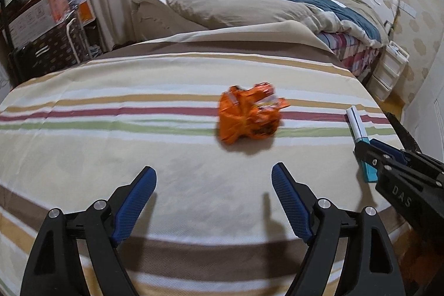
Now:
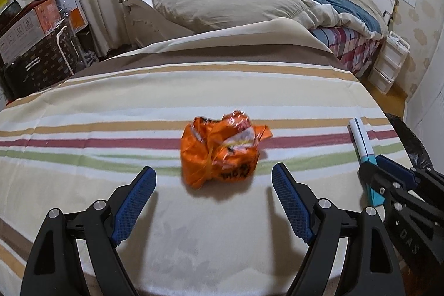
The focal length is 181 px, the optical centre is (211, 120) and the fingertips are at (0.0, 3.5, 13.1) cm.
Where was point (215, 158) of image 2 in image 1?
[249, 115]
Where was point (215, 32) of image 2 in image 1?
[234, 28]
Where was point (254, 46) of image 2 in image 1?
[267, 42]
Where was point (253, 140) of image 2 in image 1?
[277, 103]
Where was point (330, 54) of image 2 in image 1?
[331, 54]
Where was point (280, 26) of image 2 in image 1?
[289, 27]
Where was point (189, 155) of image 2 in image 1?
[226, 114]
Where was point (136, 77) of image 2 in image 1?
[165, 60]
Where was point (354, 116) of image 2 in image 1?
[351, 104]
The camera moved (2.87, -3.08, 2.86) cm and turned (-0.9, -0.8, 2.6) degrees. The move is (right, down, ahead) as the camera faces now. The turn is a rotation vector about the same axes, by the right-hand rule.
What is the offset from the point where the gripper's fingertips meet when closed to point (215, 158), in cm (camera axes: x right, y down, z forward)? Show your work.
Match in image 1: (249, 115)
Lens distortion: small
Corrected for the turn = (249, 115) rotated by (0.9, 0.8, -2.6) degrees = (251, 110)
Disparity in y = 110 - 158 = -48 px
Pixels from centre = 110 - 120 = -10 px
Depth = (focal length × move down - pixels from centre × move ahead) / disparity = (181 × (-3.08) - (-10) × 2.86) / (-48) = (-557.48 - (-28.6)) / (-48) = -528.88 / (-48) = 11.0 cm
Right of the camera = (x - centre x) × depth / focal length = (215 - 211) × 11.0 / 181 = 0.2 cm
Down from the camera = (y - centre y) × depth / focal length = (158 - 120) × 11.0 / 181 = 2.3 cm
Offset = (right, down, depth) - fingertips = (0.2, 2.3, 11.0) - (0.0, 3.5, 13.1) = (0.2, -1.2, -2.1) cm
Between the fingers? maybe
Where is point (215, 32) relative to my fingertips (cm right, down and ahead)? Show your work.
Match in image 1: (234, 28)
Lens distortion: too large to triangulate
Depth ≈ 22.7 cm
Right of the camera ≈ 0.6 cm
Down from the camera ≈ -12.1 cm
Offset = (right, down, depth) - fingertips = (0.6, -12.1, 22.7) - (0.0, 3.5, 13.1) = (0.6, -15.6, 9.6) cm
Between the fingers? no
